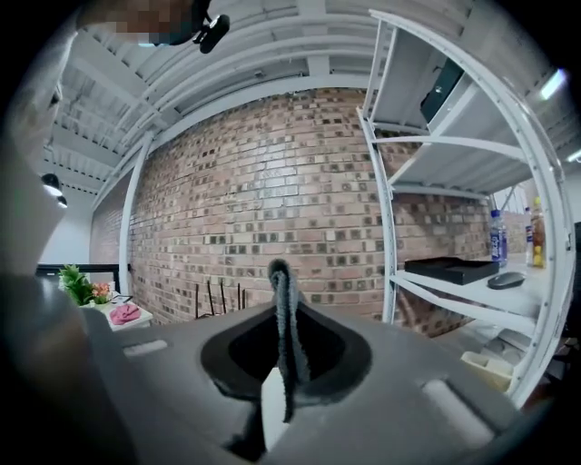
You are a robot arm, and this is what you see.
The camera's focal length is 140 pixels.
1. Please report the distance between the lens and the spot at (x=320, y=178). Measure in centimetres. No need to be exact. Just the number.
68
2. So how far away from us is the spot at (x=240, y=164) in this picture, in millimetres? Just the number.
789
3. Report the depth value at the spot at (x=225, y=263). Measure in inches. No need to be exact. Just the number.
29
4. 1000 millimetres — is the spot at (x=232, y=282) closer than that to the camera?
yes
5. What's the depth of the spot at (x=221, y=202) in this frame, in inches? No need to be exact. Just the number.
31
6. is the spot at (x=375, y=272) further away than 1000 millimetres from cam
no
